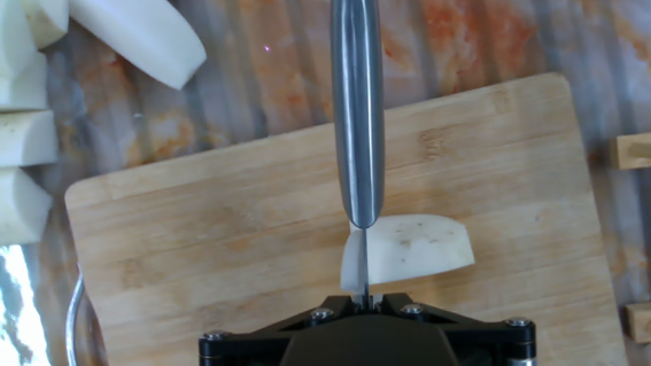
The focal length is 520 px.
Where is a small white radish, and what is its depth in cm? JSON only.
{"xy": [29, 142], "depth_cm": 33.2}
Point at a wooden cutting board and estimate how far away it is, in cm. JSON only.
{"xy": [210, 228], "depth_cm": 33.9}
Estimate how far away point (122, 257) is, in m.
0.342
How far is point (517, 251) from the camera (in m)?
0.334
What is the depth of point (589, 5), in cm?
34.2
